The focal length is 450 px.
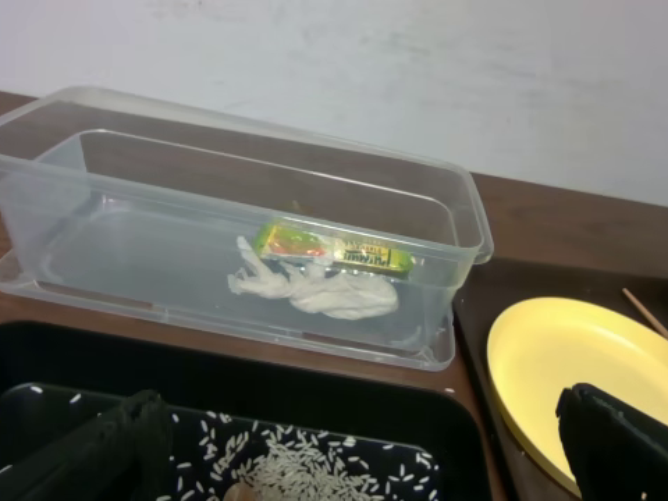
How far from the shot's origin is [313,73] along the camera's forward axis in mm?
546

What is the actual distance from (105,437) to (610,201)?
2.290ft

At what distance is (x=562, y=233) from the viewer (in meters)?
0.516

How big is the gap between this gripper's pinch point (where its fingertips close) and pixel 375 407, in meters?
0.166

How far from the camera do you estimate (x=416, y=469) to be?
9.82 inches

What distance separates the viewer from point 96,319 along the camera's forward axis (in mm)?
304

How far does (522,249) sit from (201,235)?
0.340 metres

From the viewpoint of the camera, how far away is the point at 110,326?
301mm

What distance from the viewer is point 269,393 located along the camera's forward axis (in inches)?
9.96

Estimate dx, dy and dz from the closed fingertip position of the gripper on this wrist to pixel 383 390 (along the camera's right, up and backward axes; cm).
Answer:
(2.2, -4.3, -15.1)

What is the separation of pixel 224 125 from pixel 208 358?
201 mm

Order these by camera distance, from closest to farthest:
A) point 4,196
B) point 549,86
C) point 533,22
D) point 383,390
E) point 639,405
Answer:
1. point 383,390
2. point 4,196
3. point 639,405
4. point 533,22
5. point 549,86

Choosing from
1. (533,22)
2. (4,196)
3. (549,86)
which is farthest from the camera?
(549,86)

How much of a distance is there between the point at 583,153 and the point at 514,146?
0.100 metres

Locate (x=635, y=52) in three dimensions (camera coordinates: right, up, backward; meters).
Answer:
(0.367, 0.242, -0.524)

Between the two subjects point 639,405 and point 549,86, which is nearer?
point 639,405

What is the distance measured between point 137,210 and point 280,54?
1.126 feet

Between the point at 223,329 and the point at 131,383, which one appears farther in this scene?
the point at 223,329

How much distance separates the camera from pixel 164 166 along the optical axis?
0.390 metres

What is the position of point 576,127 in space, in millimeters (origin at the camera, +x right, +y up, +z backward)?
(320, 163, -575)

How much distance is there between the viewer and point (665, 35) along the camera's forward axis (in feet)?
1.683

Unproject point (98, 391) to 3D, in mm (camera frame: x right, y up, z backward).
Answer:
(-131, -79, -258)

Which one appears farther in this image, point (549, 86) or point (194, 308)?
point (549, 86)

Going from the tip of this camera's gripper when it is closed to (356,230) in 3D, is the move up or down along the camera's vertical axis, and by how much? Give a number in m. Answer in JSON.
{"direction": "up", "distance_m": 0.045}

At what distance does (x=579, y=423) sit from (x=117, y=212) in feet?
0.858

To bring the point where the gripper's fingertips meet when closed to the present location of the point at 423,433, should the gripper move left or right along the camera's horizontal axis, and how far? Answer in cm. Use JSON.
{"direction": "right", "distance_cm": 4.6}

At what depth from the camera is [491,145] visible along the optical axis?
0.591 m
